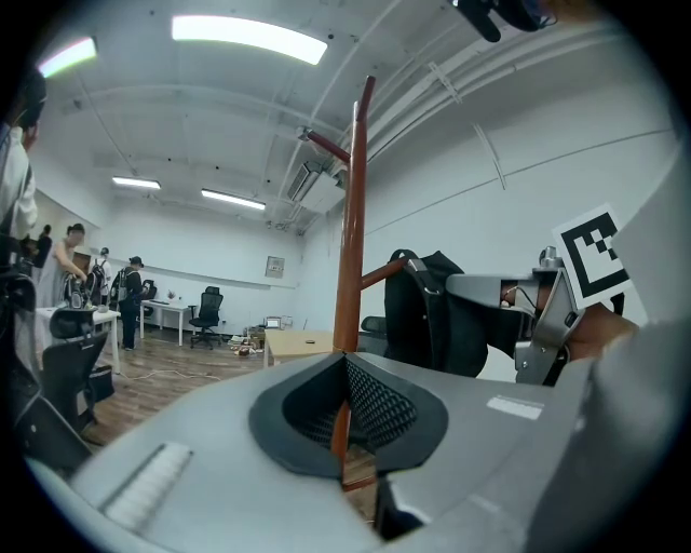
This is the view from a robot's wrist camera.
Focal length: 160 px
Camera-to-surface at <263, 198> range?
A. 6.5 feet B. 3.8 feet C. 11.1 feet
C.
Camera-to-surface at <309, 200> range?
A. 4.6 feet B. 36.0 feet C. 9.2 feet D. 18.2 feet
C.
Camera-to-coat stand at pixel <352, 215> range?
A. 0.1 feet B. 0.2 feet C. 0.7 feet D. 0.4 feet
C.
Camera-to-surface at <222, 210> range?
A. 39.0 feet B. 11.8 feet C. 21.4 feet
B.
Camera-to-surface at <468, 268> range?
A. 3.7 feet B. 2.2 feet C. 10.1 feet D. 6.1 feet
A.
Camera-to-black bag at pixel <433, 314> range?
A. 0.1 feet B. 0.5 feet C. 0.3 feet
B.
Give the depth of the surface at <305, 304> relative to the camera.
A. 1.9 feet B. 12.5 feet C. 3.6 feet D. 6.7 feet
B.
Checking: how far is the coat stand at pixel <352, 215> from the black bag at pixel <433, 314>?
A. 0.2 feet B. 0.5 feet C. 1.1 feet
B.
